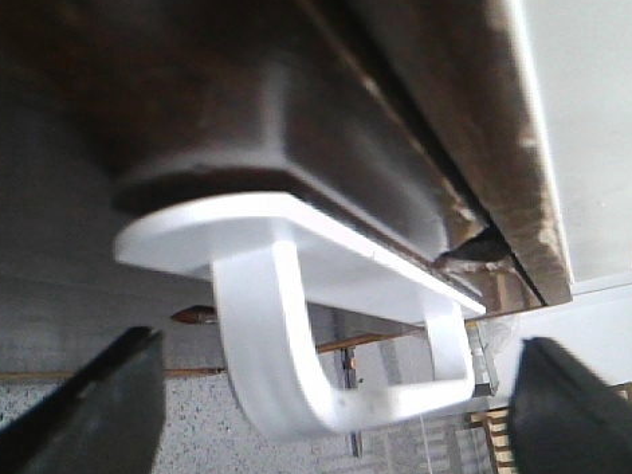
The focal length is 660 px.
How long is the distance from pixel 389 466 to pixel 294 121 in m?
0.705

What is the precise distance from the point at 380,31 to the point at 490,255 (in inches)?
4.84

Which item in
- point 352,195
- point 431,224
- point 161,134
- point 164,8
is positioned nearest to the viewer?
point 164,8

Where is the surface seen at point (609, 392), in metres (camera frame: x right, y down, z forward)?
(0.042, 0.022, 0.094)

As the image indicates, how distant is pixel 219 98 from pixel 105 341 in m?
0.157

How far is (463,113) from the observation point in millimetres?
86

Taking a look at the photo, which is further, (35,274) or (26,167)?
(35,274)

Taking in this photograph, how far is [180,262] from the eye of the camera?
11.3 cm

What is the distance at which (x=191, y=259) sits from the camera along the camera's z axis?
0.113 metres

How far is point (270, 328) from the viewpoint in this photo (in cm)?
11.1

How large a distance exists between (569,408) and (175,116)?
0.064 m

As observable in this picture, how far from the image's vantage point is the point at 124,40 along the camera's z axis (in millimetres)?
61

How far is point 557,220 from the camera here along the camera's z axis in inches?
6.25

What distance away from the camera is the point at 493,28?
0.223ft

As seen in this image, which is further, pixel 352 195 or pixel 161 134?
pixel 352 195

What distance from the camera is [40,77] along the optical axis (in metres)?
0.065

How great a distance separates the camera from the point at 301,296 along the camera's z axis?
115mm

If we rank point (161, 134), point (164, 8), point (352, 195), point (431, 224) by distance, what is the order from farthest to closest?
point (431, 224) → point (352, 195) → point (161, 134) → point (164, 8)

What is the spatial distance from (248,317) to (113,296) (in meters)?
0.055

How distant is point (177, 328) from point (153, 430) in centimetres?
11.6

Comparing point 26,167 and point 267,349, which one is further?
point 267,349

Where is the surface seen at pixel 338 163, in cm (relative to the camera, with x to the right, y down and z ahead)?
(0.3, -1.1, 9.6)

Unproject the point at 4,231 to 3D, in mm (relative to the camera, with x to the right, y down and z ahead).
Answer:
(-47, -1, 102)
